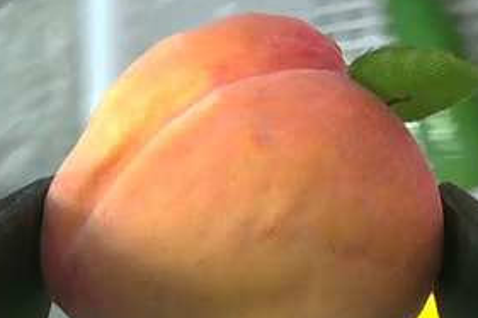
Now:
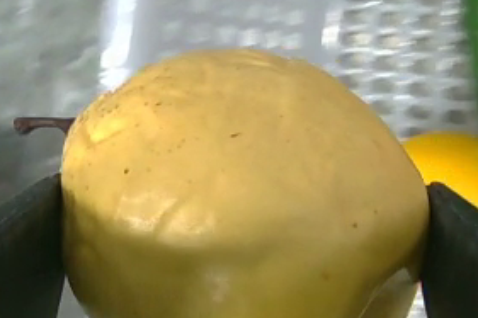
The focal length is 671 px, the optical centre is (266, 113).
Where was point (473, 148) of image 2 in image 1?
hidden
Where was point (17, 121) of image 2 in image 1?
hidden
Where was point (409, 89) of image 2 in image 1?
hidden
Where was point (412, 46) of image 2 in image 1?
hidden
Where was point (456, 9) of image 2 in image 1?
hidden
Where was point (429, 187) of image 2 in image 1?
on the gripper
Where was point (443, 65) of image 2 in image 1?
hidden
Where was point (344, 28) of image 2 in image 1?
hidden
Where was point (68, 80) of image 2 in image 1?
hidden
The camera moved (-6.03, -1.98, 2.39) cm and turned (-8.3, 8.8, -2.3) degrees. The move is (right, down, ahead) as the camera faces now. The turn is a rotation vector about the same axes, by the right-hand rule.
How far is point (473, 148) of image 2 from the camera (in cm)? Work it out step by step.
In image 1: hidden, so can't triangulate
Depth by eye ≈ 25.0 cm
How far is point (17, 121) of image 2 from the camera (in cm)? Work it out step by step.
In image 1: hidden, so can't triangulate
Depth by eye ≈ 38.0 cm
